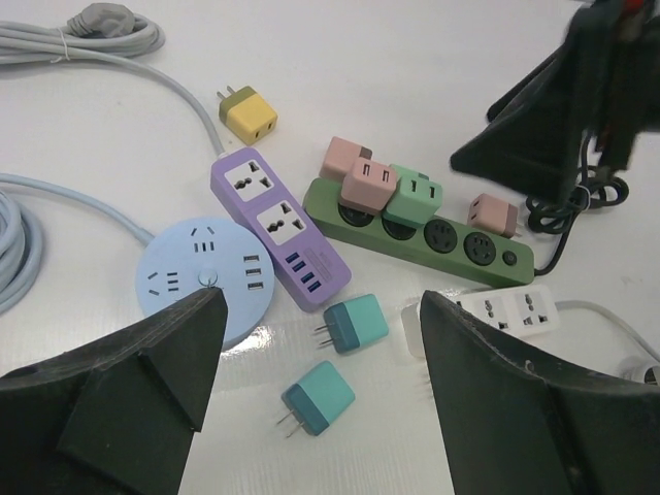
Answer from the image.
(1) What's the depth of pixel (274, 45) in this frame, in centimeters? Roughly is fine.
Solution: About 47cm.
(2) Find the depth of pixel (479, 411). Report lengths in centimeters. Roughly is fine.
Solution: Estimated at 9cm.
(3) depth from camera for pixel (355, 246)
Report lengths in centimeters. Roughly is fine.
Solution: About 40cm from the camera.
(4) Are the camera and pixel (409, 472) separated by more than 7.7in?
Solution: yes
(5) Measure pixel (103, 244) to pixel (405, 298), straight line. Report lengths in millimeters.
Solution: Around 277mm.
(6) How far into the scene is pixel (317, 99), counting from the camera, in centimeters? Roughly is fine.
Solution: Close to 46cm.
